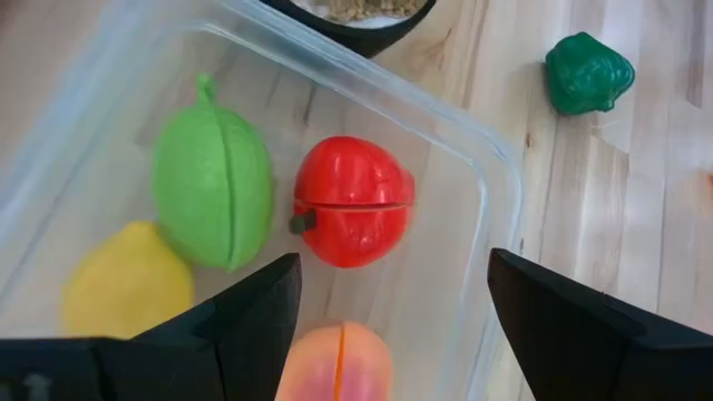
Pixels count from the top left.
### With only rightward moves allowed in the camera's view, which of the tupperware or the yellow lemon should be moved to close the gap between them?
The yellow lemon.

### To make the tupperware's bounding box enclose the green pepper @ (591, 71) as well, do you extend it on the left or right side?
Right.

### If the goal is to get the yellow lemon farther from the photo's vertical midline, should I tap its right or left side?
Right.

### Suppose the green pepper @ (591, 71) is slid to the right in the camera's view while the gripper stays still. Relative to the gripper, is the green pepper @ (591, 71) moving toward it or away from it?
Away from it.

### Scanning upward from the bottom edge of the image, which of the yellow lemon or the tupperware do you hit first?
The yellow lemon.

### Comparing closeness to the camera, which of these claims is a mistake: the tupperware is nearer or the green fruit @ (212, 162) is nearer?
The tupperware is nearer.

